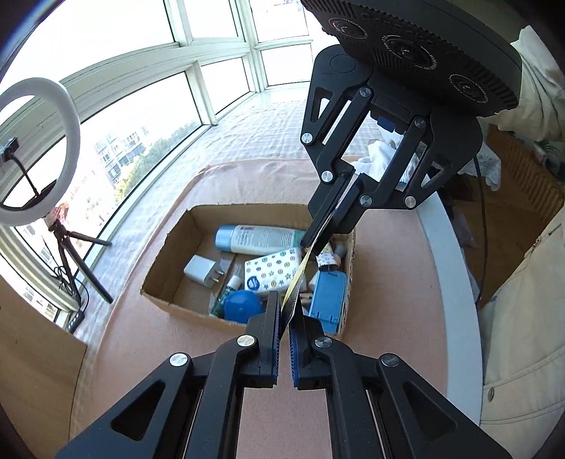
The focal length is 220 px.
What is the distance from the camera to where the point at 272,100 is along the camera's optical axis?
100.1cm

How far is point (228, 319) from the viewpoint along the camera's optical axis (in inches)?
9.58

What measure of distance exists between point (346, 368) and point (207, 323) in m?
0.221

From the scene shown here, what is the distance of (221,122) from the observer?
0.874 meters

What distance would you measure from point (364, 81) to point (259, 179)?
39.2cm

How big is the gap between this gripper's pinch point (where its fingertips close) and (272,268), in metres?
0.131

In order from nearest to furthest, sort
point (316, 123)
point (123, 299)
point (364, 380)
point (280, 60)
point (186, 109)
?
point (364, 380) < point (316, 123) < point (123, 299) < point (186, 109) < point (280, 60)

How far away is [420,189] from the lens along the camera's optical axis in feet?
0.329

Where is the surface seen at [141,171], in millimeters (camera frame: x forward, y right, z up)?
(573, -464, 227)

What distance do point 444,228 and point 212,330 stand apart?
1.305 ft

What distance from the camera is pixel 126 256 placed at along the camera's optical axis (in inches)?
15.24

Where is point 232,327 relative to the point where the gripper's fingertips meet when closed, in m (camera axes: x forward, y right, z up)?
(0.083, -0.054, -0.058)

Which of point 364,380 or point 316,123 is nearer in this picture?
point 364,380

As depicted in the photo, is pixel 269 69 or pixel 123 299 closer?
pixel 123 299

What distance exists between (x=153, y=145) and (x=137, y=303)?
1.867ft

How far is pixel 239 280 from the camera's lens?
0.286 m

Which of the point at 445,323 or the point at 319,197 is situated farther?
the point at 445,323

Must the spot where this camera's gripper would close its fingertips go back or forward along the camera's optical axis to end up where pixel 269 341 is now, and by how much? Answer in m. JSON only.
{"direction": "back", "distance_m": 0.052}

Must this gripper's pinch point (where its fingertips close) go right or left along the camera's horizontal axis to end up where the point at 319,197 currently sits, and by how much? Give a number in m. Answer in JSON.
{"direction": "right", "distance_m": 0.022}

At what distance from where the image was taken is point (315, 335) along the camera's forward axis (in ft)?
0.279

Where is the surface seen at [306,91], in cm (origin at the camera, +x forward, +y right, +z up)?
(106.7, 13.7, 88.3)

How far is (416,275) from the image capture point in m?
0.259

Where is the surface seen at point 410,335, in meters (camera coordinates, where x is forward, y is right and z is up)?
(0.209, 0.152, -0.114)

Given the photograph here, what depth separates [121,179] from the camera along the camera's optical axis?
49.8 cm

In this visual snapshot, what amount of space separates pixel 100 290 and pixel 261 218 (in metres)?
0.345

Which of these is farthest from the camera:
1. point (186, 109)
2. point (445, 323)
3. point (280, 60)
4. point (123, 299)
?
point (280, 60)

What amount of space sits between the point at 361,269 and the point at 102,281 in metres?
0.519
